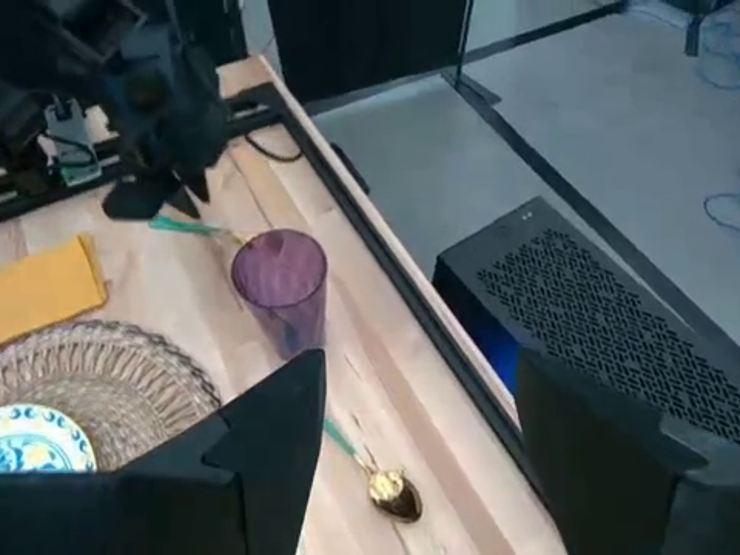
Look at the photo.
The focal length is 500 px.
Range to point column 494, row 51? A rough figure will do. 215 centimeters
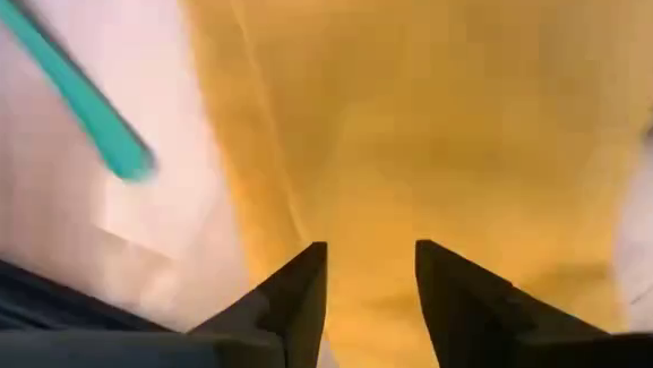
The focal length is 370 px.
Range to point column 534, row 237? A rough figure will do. 14 centimeters
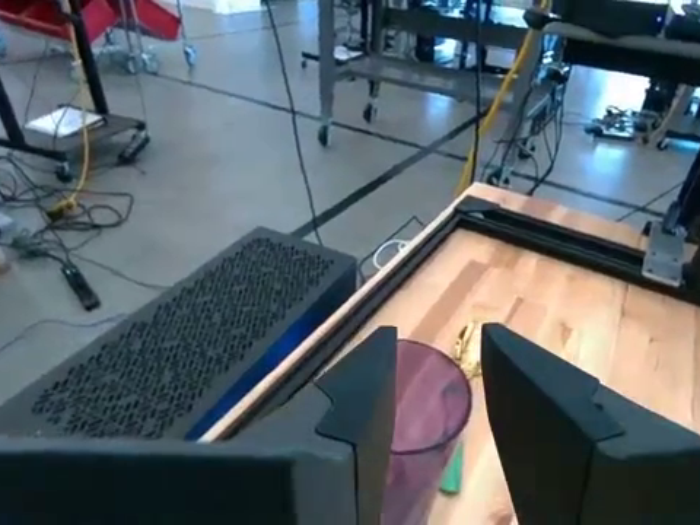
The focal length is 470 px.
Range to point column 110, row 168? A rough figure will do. 262 centimeters
